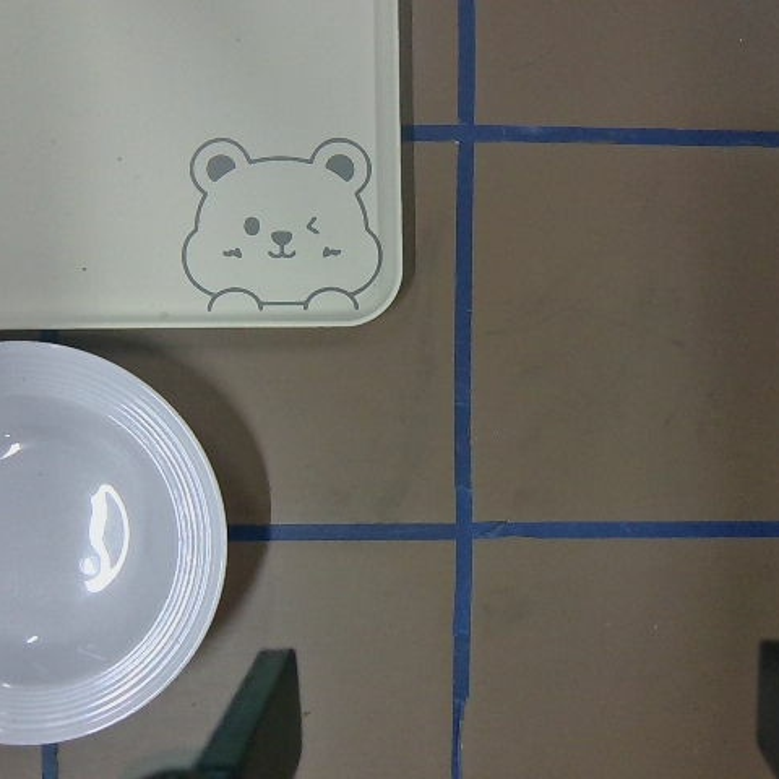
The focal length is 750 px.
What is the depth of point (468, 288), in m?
0.454
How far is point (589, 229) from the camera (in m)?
0.457
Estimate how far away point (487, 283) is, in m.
0.455
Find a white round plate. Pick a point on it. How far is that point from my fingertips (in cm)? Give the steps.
Where the fingertips would meet: at (523, 661), depth ~ 16.0 cm
White round plate: at (86, 523), depth ~ 44.1 cm
Ahead = object depth - fingertip depth = 44.1 - 16.0 = 28.1 cm
Right of the fingertips ~ -23.5 cm
Down from the fingertips ~ 2.1 cm
Distance = sqrt(ahead**2 + right**2 + down**2) = sqrt(28.1**2 + (-23.5)**2 + 2.1**2) = 36.7 cm
